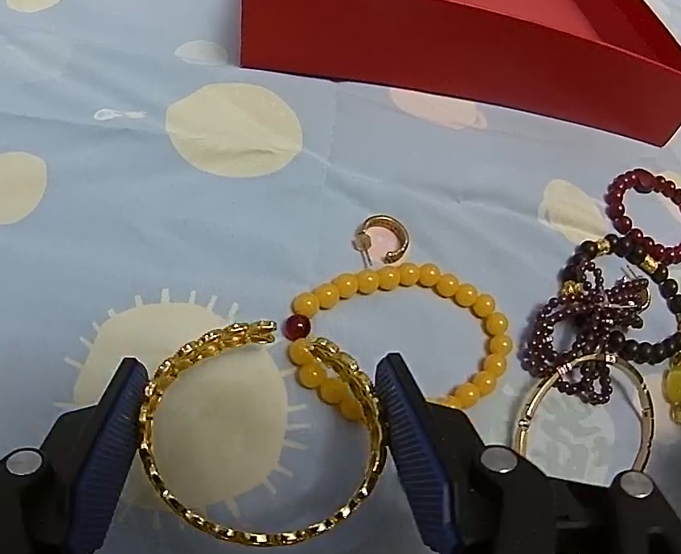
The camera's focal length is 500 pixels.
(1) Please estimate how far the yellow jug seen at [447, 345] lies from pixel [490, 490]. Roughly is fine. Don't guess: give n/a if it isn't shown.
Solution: n/a
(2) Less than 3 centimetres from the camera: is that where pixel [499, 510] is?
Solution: No.
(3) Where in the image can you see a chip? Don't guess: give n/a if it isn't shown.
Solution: n/a
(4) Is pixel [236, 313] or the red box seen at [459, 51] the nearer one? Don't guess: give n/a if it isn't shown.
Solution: Pixel [236, 313].
